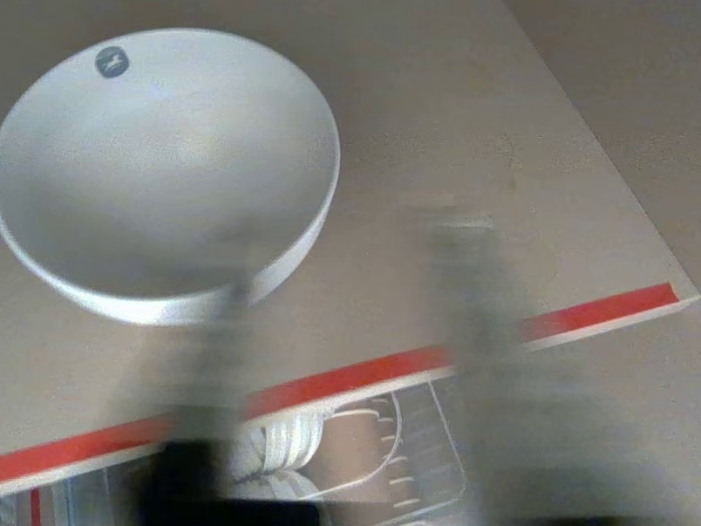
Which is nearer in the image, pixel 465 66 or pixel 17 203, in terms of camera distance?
pixel 17 203

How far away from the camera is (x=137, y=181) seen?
20.0 centimetres

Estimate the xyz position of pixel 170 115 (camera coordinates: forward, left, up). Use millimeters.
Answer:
(209, 69, 56)

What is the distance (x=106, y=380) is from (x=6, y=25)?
22.0cm

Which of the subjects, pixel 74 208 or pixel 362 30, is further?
pixel 362 30

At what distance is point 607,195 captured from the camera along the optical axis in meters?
0.268

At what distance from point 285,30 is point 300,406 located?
0.211 m

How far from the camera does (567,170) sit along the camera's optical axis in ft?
0.899

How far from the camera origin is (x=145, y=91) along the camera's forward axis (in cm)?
20.5

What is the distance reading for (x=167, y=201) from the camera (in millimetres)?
200

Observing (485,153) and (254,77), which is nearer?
(254,77)

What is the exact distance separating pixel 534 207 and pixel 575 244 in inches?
0.96

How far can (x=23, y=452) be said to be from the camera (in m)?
0.195

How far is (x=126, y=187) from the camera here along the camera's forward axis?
0.198 meters

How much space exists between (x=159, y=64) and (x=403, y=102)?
0.131 metres

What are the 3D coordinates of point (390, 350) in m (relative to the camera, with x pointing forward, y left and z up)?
(0.226, -0.015, -0.035)

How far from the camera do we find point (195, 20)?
12.10 inches

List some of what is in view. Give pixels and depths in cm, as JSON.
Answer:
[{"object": "dish", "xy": [159, 165], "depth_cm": 20.5}]
